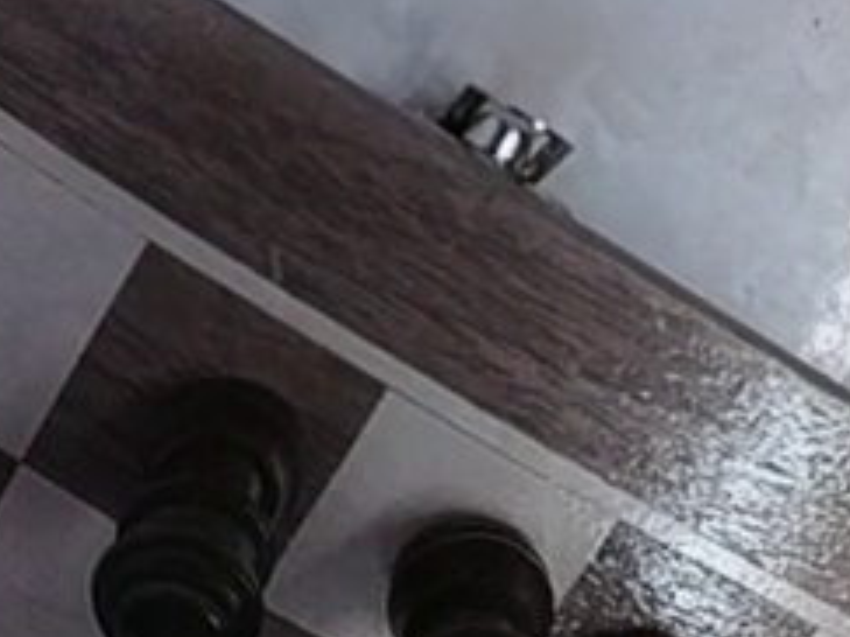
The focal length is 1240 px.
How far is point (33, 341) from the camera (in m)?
0.130
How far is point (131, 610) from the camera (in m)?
0.086
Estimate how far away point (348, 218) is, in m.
0.133
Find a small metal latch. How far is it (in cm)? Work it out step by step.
Location: (501, 134)
Edge pixels: (456, 98), (553, 167)
Size in the image = √((553 - 456)² + (167 - 98)²) = 119 px
Real size ≈ 1.4 cm
Depth = focal length · real size / size in the image = 1240 · 1.4 / 119 = 14.6 cm
